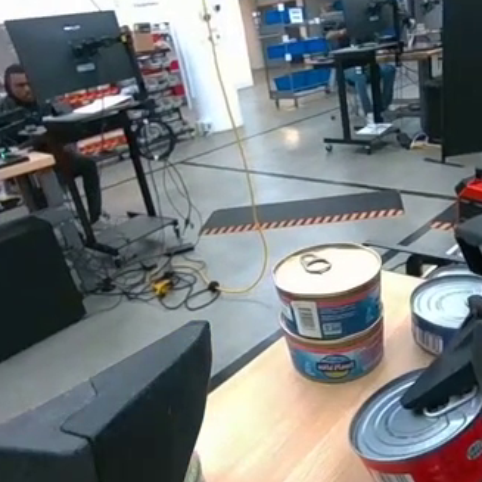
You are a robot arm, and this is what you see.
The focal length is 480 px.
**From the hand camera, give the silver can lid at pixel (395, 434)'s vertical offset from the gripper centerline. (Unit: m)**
0.128 m down

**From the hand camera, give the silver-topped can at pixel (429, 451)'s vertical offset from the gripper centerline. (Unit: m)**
0.113 m down

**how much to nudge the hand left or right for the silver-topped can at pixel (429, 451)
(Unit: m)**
0.053 m right

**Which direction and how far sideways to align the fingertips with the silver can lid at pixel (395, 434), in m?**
0.042 m right

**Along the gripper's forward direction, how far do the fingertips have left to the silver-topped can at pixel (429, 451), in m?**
0.089 m

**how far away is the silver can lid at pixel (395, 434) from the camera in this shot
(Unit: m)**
0.265 m

